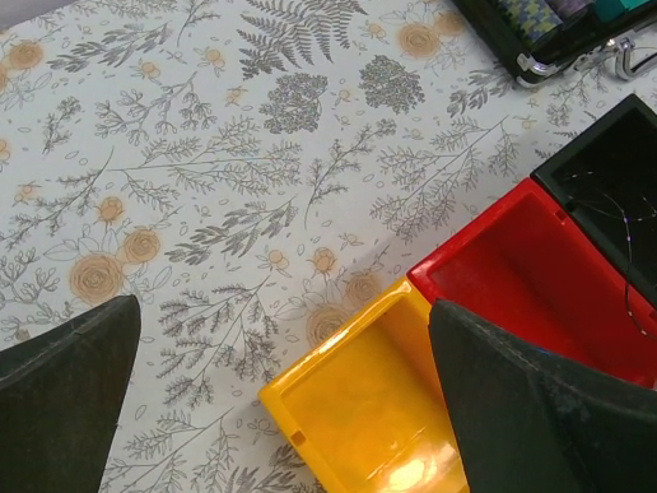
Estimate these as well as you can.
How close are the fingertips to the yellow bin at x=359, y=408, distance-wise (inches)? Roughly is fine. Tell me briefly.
My estimate: 10 inches.

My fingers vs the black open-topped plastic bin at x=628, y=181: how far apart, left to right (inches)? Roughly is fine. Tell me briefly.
Around 11 inches right.

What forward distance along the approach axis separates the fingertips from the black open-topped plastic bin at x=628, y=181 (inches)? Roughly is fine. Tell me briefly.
Approx. 9 inches.

